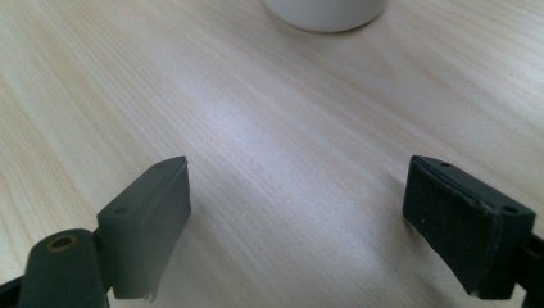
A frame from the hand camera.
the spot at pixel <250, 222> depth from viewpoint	10.5 centimeters
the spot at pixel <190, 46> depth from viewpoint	14.1 centimeters
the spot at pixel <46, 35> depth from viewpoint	14.9 centimeters
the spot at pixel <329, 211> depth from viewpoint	10.5 centimeters
